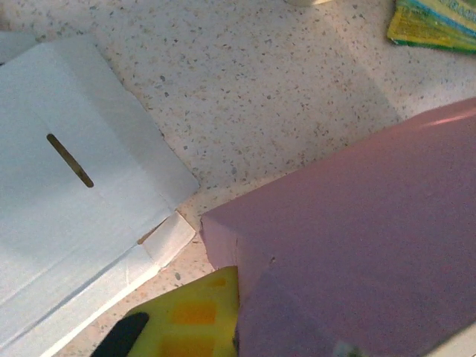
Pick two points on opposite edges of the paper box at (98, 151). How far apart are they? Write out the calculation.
Real size ≈ 17.0 cm
Opposite edges: (98, 53), (98, 311)
Size in pixels = 311 − 53 = 258 px
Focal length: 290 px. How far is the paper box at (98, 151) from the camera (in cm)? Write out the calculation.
Depth = focal length × real size / size in pixels = 290 × 17.0 / 258 = 19.1 cm
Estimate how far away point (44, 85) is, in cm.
17.0
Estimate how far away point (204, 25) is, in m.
0.214
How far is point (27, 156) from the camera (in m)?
0.169
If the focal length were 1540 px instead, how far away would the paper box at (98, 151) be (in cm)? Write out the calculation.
Depth = focal length × real size / size in pixels = 1540 × 17.0 / 258 = 101.5 cm
